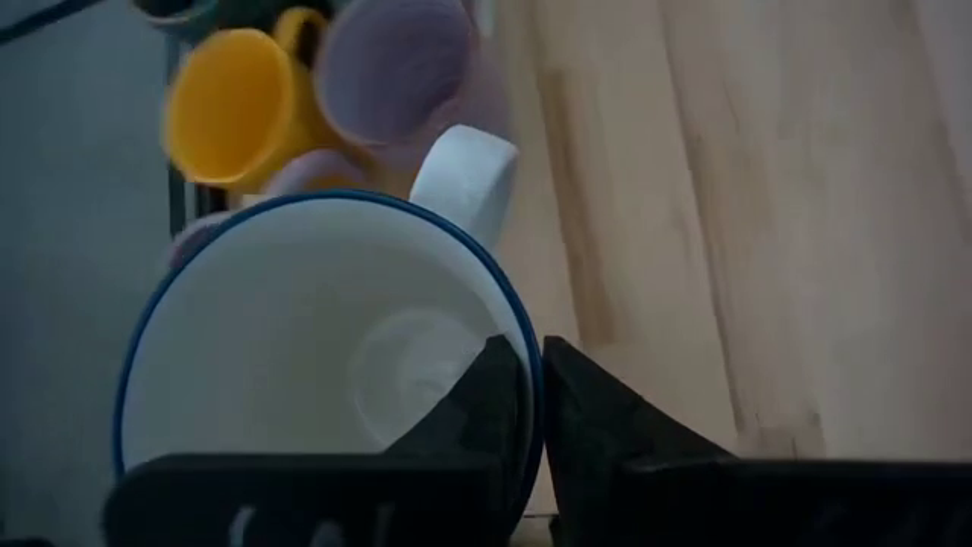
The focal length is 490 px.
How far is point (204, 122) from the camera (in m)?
0.29
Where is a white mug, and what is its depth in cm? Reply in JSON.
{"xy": [319, 321], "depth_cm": 12.4}
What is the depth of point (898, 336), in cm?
27.8
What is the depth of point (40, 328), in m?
1.66
